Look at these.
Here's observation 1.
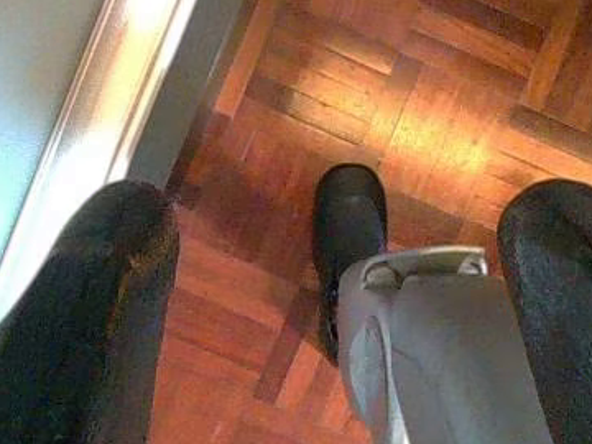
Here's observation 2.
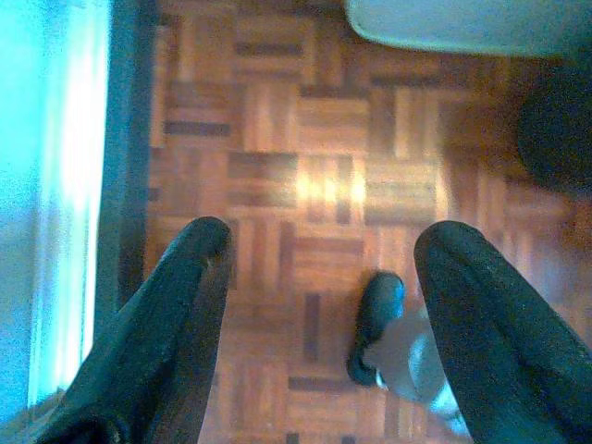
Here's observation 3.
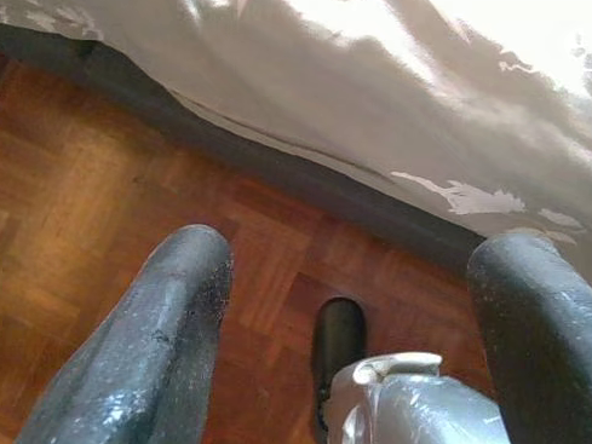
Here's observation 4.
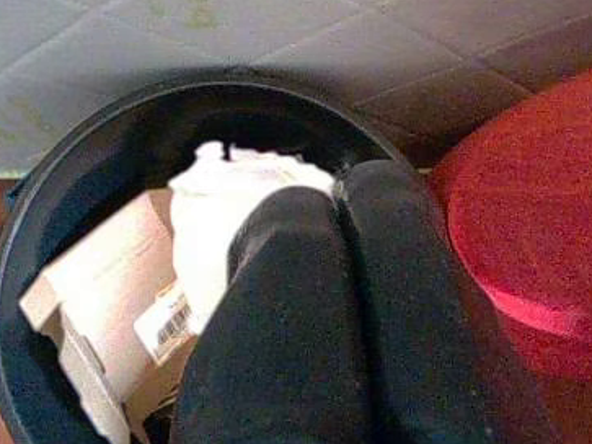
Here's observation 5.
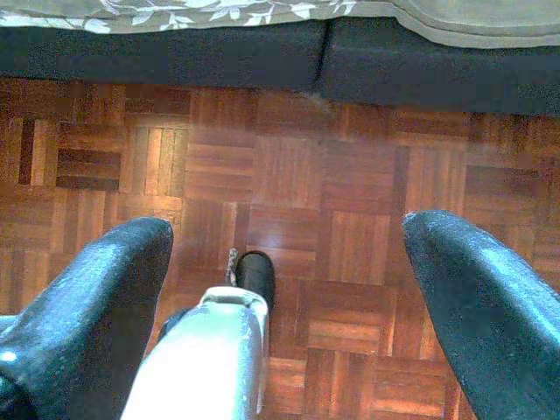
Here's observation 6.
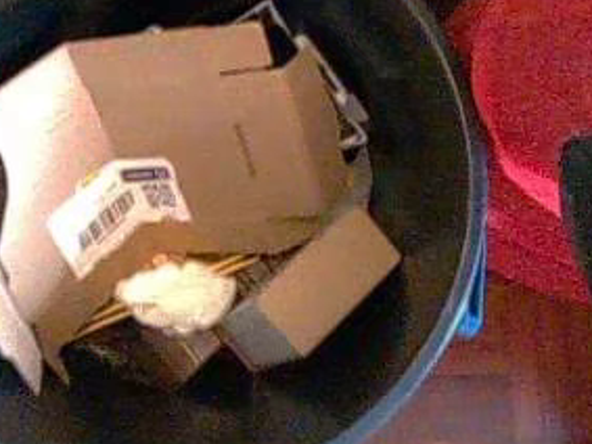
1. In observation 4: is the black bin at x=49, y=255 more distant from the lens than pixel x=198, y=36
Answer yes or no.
yes
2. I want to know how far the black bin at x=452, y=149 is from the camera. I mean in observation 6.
Approximately 16.1 in.
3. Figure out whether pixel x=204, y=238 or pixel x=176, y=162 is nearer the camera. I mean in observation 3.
Pixel x=204, y=238, I think.
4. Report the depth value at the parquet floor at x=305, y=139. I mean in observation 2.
It's 26.2 in away.
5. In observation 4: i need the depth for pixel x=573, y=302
11.5 in or so.
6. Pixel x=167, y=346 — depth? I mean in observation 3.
2.5 in from the camera.
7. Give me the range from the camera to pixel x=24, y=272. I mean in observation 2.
It's roughly 19.3 in from the lens.
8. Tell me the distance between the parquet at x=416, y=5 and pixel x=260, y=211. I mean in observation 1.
Around 10.2 in, point to point.
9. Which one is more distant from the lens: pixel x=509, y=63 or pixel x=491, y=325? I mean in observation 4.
Pixel x=509, y=63.
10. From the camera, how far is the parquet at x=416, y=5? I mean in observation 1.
Estimated at 25.6 in.
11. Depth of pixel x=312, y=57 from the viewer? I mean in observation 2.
26.3 in, roughly.
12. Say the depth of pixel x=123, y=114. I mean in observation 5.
Estimated at 26.5 in.
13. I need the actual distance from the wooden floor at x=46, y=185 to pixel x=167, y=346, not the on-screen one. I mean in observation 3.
approx 29.0 in
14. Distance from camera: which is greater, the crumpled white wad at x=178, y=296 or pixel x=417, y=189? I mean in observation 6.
The crumpled white wad at x=178, y=296, by depth.
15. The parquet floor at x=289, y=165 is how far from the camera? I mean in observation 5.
It's roughly 26.2 in from the lens.
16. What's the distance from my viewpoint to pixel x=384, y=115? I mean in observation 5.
I'd say 25.9 in.
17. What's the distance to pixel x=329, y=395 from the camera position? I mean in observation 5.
About 26.5 in.
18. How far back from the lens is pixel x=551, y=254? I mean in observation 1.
Looks like 3.4 in.
